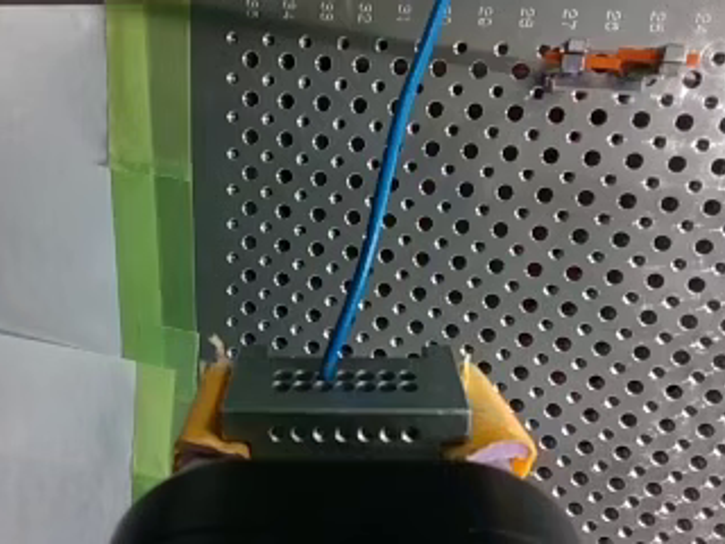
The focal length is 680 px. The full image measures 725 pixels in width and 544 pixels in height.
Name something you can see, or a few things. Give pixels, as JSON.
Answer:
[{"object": "black connector", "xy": [345, 393]}]

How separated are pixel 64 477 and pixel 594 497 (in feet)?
1.143

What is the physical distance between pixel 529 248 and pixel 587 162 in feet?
0.171

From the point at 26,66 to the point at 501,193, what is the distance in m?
0.279

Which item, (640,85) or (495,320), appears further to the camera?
(495,320)

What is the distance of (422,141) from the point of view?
363mm

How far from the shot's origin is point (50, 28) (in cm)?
38.2

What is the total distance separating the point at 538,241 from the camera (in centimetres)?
36.7

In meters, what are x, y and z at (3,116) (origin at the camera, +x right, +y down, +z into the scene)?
(-0.213, -0.092, 0.401)

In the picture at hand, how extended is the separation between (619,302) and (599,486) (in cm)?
11.0

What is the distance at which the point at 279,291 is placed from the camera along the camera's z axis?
0.397m

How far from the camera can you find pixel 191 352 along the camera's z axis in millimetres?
417

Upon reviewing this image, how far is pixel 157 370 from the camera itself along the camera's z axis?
1.393 ft

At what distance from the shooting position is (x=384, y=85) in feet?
1.190

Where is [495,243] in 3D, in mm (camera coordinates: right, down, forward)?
(71, -15, 370)

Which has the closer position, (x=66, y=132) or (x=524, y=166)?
(x=524, y=166)

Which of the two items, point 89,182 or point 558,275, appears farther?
point 89,182

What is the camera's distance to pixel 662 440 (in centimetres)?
38.3
